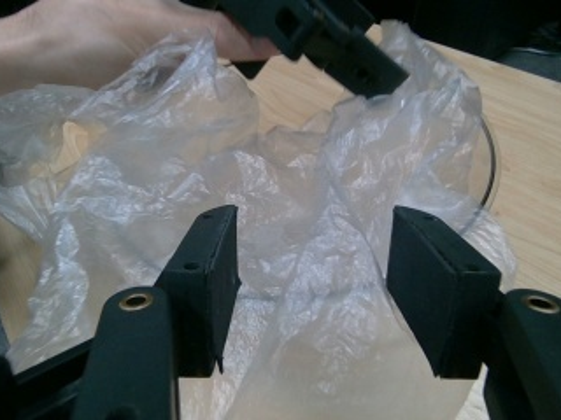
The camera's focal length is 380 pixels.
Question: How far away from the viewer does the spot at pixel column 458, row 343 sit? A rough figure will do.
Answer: 7 cm

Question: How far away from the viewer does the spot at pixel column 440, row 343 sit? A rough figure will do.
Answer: 7 cm

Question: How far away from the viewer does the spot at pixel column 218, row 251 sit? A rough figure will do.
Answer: 8 cm

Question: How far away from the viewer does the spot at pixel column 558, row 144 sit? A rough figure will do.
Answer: 38 cm

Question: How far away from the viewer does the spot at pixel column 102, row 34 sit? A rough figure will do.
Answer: 18 cm

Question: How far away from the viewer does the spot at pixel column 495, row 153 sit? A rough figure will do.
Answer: 38 cm

